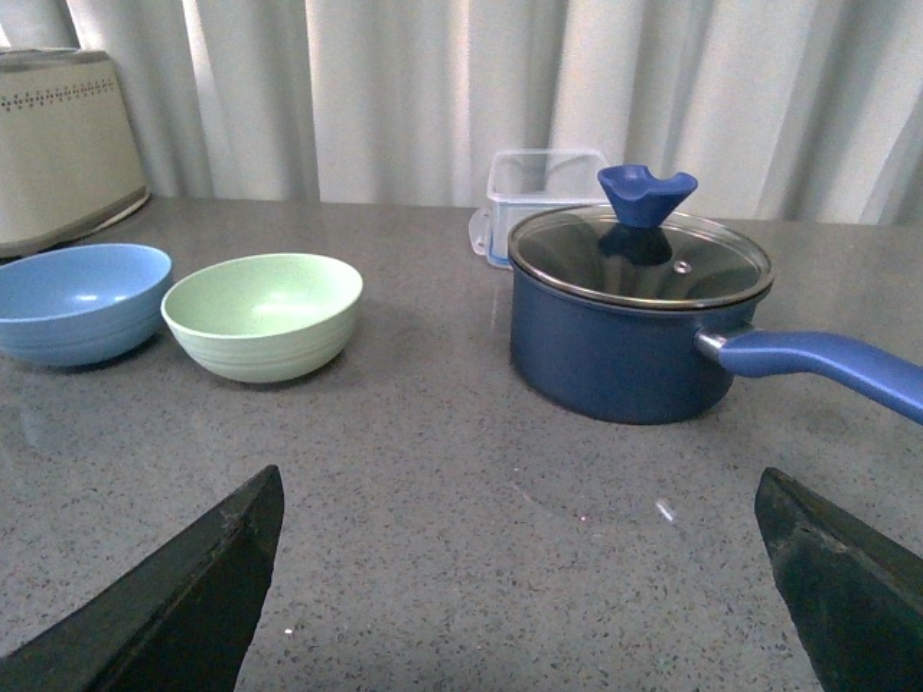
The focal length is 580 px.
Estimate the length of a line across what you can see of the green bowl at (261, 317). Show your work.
Physical size ≈ 11.9 cm
Opposite edges: (167, 325), (357, 312)
Apparent size = √((357 − 167)² + (325 − 312)²) = 190 px
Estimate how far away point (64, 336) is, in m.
0.38
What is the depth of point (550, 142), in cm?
73.6
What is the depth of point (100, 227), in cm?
67.5
